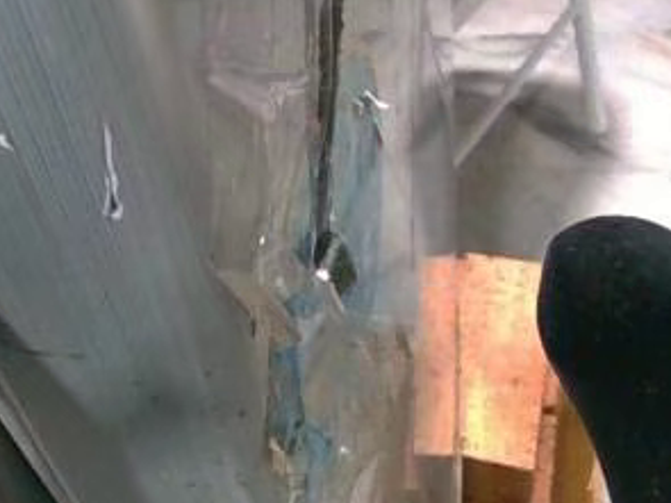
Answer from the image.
Relative to the camera, the surface at [96, 372] sits at a depth of 94 mm.
The picture puts the surface at [26, 169] at a depth of 76 mm.
The distance between the lens and the surface at [55, 39] is 70 mm.
Relative to the camera, the surface at [603, 312] sits at a depth of 95 mm.
Seen from the camera, the surface at [189, 483] lies at a depth of 111 mm.
In this image, the depth of the surface at [626, 324] is roughly 92 mm.
From where the picture was taken, the surface at [130, 485] is about 110 mm away.
